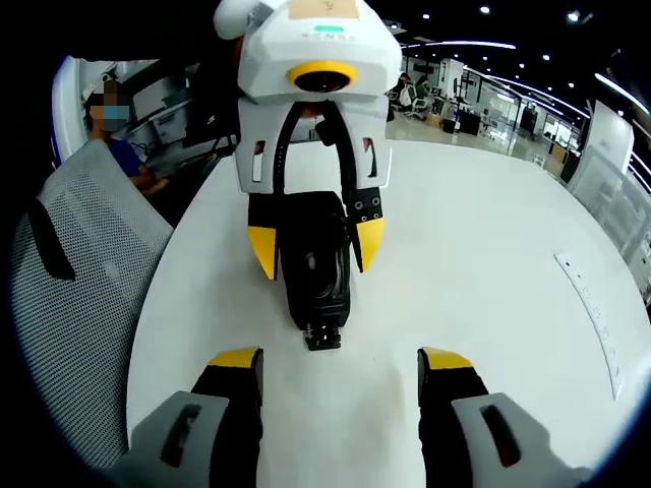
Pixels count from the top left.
1. Who's farther from the camera here, the tape measure @ (316, 265) or point (287, 69)?
Farther: the tape measure @ (316, 265)
2. Can you tell how far point (387, 284) is from the camera, in inches?
That's 7.6 inches.
3. need distance point (387, 284) to the tape measure @ (316, 265)
(Unit: inches)
~3.6 inches
4. What distance is point (364, 121) from the camera at, in inches?
It's roughly 4.5 inches from the lens.
5. need distance point (364, 121) to point (472, 114)
(Unit: inches)
~195.4 inches
6. Between point (332, 435) and point (328, 360), what's closest to the camera?
Point (332, 435) is nearer the lens.
